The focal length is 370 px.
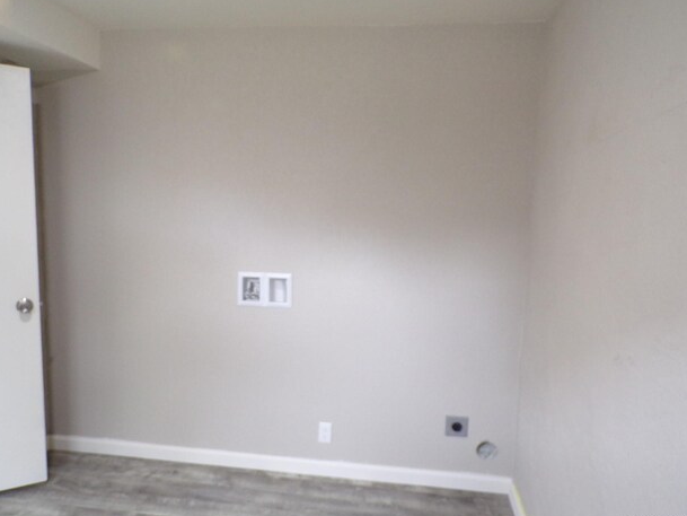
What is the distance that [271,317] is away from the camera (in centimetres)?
199

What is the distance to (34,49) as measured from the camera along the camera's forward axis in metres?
1.72

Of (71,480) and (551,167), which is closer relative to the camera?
(551,167)

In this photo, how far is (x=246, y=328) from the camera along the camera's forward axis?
6.59 ft

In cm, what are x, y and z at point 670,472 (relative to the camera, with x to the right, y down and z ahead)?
(67, 44, 77)

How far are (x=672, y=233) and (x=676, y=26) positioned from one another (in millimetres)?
453

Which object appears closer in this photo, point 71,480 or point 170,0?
point 170,0

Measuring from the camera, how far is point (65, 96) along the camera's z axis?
1992 mm

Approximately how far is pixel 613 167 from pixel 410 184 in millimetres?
907

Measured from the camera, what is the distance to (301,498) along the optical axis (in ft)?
6.07

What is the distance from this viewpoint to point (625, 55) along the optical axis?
1.03 m

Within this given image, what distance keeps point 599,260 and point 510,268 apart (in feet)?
2.42

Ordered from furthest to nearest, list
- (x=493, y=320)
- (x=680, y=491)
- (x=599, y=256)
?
(x=493, y=320)
(x=599, y=256)
(x=680, y=491)

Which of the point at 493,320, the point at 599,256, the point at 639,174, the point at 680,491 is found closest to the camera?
the point at 680,491

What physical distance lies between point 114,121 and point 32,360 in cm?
131

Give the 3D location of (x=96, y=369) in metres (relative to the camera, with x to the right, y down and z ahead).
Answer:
(-1.45, 0.65, 2.12)

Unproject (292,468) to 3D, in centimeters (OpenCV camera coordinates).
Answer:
(-28, 117, 204)

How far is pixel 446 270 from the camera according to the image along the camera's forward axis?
73.7 inches

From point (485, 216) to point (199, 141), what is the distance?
1.53 m

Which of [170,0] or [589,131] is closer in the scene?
[589,131]

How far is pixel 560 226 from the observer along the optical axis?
1445 mm

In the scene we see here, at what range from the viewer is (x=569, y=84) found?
1.42 metres

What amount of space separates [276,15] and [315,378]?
1824mm
